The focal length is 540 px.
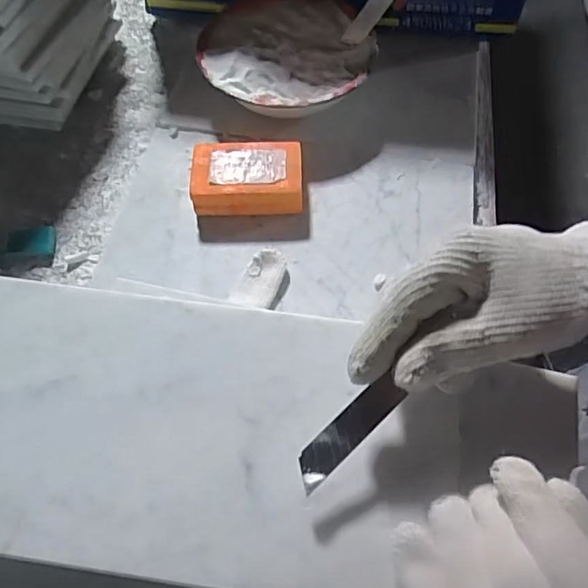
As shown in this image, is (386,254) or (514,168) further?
(514,168)

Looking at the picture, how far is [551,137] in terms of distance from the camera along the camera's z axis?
179.5 centimetres

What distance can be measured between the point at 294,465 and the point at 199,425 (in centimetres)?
5.5

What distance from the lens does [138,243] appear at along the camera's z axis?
1.504 ft

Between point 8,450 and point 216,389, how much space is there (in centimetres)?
11.3

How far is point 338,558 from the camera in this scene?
0.26 meters

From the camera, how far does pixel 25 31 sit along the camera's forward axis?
0.47 meters

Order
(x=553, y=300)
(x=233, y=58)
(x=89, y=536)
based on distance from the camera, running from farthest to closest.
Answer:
(x=233, y=58) > (x=89, y=536) > (x=553, y=300)

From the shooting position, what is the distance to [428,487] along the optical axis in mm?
280

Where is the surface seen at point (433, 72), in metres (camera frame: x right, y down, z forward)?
(0.147, -0.231, 0.559)

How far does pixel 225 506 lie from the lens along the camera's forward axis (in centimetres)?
27.8

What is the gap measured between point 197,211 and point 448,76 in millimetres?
300

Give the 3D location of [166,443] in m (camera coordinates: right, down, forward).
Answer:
(-0.068, 0.080, 0.294)

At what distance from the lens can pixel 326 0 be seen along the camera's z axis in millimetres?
533

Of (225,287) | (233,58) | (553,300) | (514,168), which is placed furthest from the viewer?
(514,168)

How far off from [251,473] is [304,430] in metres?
0.04

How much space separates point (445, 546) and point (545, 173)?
1.85 meters

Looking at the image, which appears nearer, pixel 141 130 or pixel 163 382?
pixel 163 382

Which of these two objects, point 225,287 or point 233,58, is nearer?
point 225,287

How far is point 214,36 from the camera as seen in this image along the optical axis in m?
0.53

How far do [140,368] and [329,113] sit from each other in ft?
1.03

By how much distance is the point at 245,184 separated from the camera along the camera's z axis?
0.44 metres

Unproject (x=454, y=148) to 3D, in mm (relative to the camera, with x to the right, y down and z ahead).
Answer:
(153, -137, 507)
